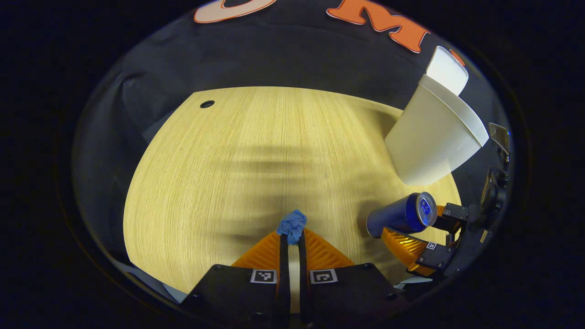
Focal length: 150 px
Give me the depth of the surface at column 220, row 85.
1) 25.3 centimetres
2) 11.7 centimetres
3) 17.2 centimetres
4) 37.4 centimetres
4

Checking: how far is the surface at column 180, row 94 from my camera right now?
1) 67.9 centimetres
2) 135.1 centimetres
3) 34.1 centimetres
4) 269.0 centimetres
3

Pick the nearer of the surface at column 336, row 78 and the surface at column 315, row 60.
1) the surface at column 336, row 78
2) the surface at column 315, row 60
2

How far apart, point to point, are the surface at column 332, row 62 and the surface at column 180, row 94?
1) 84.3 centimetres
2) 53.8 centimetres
2

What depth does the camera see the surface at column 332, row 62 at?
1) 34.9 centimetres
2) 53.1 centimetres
1

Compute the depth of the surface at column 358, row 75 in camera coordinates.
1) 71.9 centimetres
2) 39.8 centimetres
2

